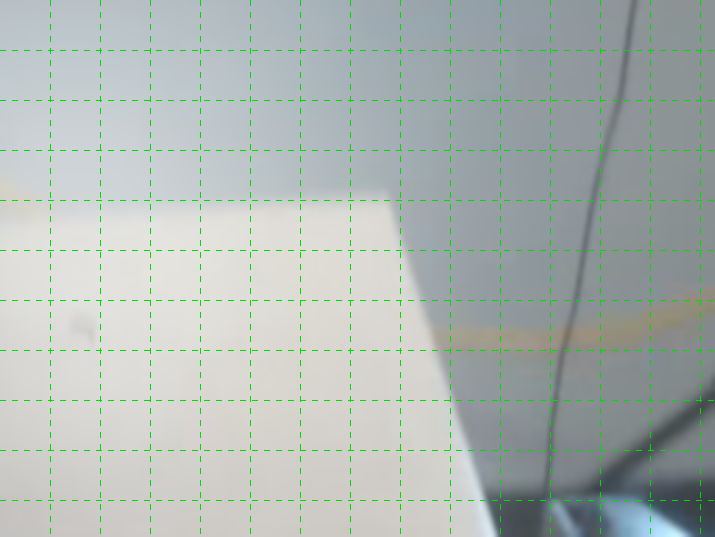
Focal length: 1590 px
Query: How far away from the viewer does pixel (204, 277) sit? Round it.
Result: 0.8 metres.
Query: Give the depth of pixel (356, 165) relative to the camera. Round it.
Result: 1.3 metres.
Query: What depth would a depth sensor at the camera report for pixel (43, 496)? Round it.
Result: 0.6 metres.
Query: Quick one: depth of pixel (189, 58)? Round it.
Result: 1.2 metres.
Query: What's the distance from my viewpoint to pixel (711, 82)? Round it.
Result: 1.3 metres.
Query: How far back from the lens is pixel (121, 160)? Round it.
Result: 1.3 metres.
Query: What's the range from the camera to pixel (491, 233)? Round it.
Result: 1.4 metres.
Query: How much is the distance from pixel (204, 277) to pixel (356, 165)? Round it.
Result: 0.6 metres.
